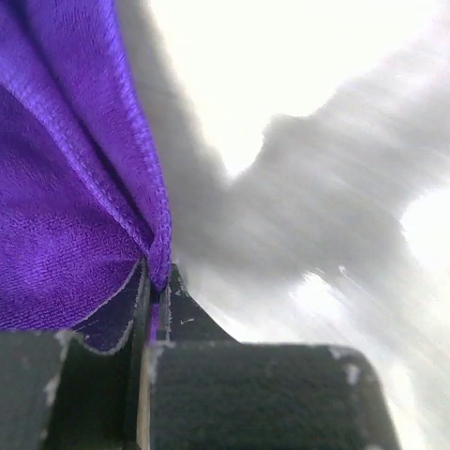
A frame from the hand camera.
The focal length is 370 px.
left or right to line up w/ the purple towel near 23,203?

Left, judging by the image.

What is the projected distance from the fingertips to the purple towel near 23,203 along the approach direction?

About 2.9 cm, forward only.

